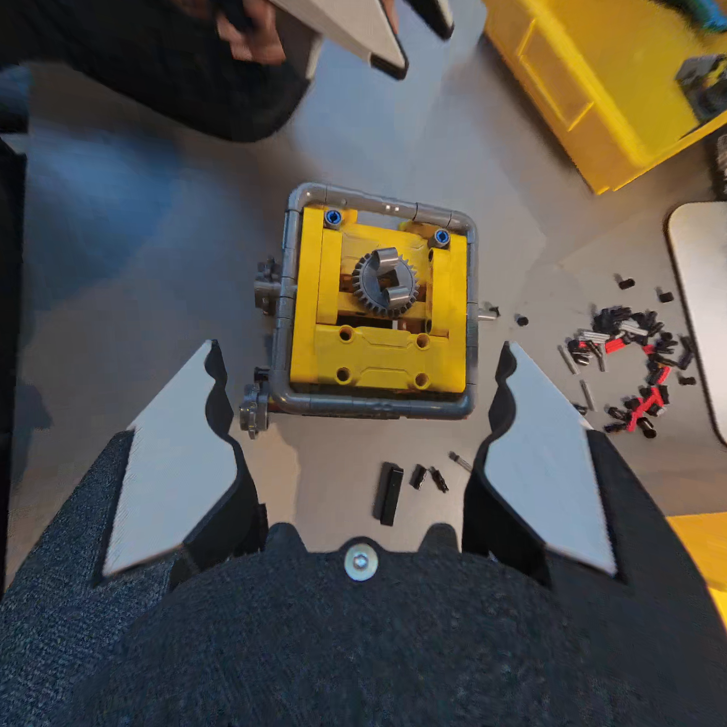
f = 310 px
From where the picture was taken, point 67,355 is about 8.1 in away.
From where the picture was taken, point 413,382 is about 4.9 in away.
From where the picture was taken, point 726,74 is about 11.2 in away.
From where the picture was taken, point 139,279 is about 8.6 in away.
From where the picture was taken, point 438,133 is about 10.4 in away.
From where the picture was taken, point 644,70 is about 11.7 in away.
